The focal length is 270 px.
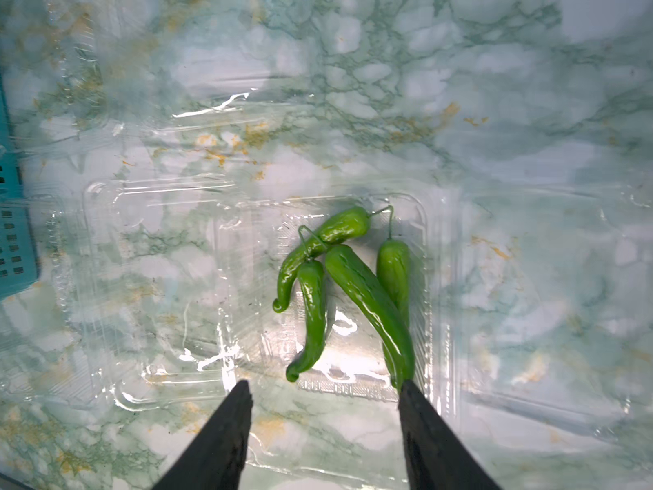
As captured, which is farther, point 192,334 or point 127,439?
point 127,439

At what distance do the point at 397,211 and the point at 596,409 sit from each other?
172mm

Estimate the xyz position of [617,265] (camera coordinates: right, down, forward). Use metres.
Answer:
(0.174, 0.011, 0.172)

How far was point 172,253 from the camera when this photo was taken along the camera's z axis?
0.235 m

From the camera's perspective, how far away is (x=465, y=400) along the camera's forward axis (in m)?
0.199

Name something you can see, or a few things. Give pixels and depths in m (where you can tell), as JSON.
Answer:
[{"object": "open clear plastic clamshell box", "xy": [165, 203]}, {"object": "marbled desk", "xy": [503, 106], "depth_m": 0.174}]

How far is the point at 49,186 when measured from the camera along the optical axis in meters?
0.257

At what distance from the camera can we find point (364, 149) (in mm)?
193

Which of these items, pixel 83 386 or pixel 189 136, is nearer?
pixel 189 136

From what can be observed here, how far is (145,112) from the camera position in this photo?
22.5 centimetres

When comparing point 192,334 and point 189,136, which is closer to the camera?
point 189,136

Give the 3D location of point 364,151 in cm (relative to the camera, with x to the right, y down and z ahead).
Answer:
(2.7, -6.1, 19.3)

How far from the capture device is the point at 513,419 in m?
0.195

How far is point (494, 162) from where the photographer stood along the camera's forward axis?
0.585 ft

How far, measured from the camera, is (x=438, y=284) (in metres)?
0.194

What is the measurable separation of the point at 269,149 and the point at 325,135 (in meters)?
0.044

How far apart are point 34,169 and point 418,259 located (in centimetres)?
37.1

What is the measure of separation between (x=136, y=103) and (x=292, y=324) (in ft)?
0.723
